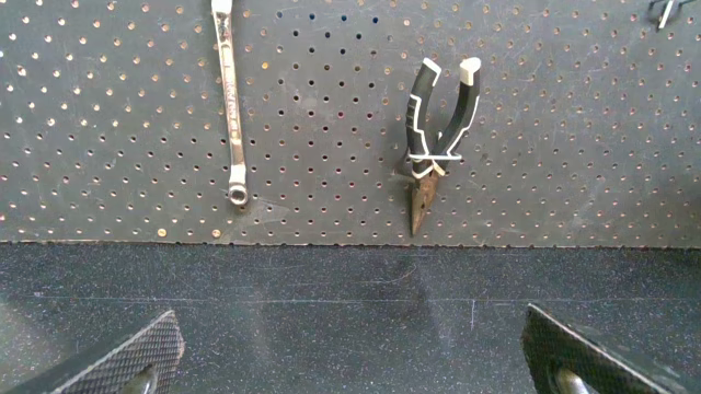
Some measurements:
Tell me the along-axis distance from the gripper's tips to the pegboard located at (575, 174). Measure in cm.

about 26.4 cm

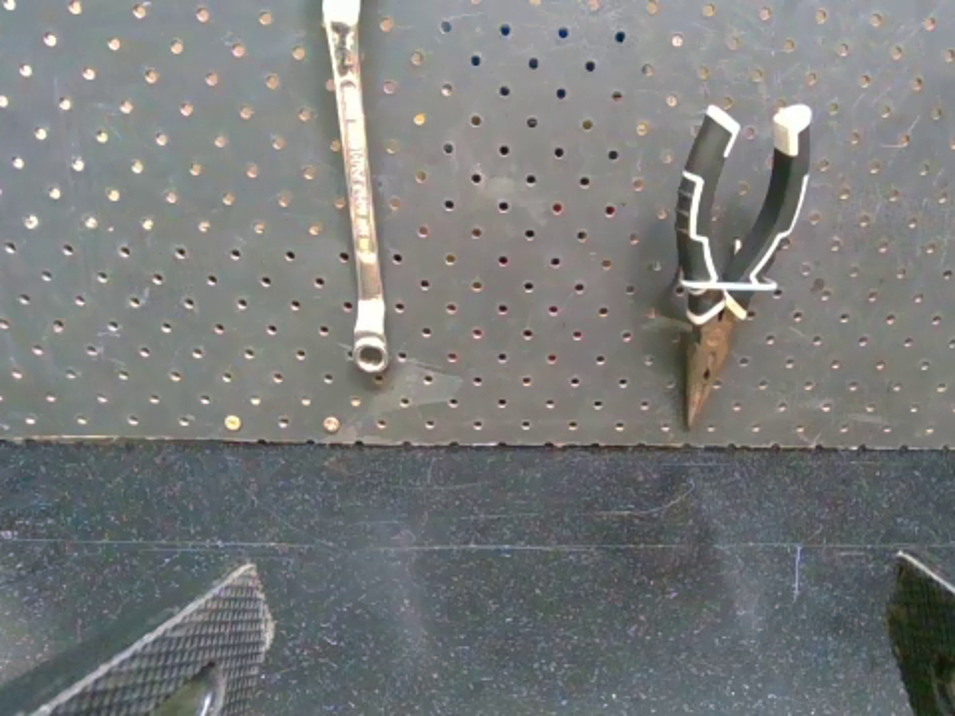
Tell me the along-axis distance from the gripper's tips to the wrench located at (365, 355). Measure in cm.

about 22.1 cm

